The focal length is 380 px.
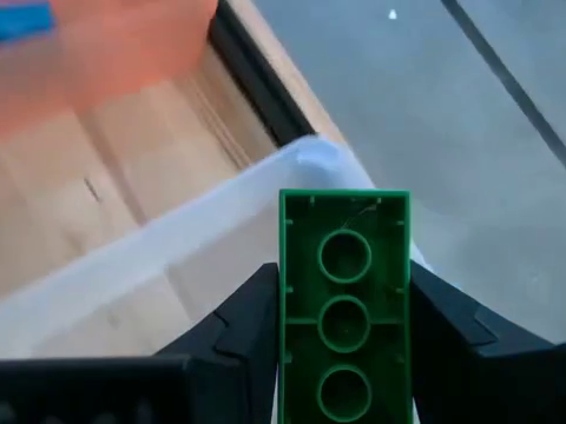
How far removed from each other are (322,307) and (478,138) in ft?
4.651

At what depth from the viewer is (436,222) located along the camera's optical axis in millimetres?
1182

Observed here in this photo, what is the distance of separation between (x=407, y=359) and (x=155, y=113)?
0.683 feet

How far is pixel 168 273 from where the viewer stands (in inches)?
8.35

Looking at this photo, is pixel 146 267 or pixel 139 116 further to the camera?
pixel 139 116

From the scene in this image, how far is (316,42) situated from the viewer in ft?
4.208

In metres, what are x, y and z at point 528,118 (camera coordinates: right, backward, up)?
(0.911, -1.370, 0.347)

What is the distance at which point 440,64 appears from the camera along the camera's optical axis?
136.0 centimetres

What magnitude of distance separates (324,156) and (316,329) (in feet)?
0.393

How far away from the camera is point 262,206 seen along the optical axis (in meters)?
0.231

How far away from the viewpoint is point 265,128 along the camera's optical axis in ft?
0.813

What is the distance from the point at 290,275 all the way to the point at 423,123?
1.311 metres

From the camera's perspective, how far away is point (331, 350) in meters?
0.088

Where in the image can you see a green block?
(344, 307)

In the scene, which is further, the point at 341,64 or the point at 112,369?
the point at 341,64

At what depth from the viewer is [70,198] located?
0.700 feet

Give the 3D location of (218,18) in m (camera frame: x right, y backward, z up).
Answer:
(-0.040, -0.238, 0.120)

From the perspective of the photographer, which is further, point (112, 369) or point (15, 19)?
point (15, 19)
